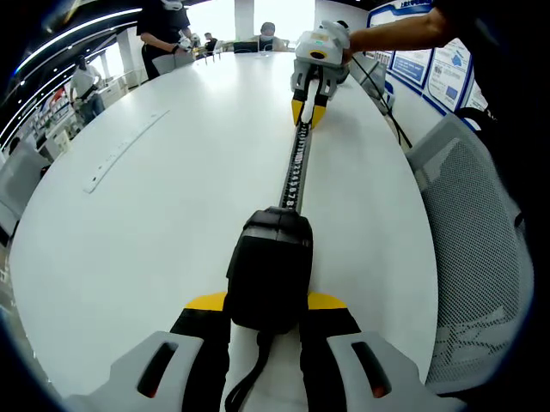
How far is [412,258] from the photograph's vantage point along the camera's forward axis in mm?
178

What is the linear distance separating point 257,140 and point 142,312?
29.7cm

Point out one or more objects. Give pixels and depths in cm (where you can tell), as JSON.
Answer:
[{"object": "case", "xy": [271, 267], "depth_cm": 8.6}, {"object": "mesh chair", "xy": [477, 249]}]

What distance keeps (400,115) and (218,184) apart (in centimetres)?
300.8

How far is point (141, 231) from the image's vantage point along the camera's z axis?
0.606 feet

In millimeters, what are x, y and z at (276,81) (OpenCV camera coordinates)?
(17, -441, 520)

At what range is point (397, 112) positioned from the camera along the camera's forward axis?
202.0 cm

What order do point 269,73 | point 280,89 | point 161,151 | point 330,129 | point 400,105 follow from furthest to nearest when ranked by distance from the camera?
point 400,105, point 269,73, point 280,89, point 330,129, point 161,151

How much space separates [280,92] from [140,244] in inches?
19.72

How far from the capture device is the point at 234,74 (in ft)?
1.95

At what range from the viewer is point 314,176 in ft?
0.81

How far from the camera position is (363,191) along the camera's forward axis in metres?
0.23

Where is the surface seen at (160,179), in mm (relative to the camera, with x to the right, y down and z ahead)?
(-166, -44, 234)

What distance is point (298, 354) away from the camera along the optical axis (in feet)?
0.40

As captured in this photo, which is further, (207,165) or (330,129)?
(330,129)

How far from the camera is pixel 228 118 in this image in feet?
1.11
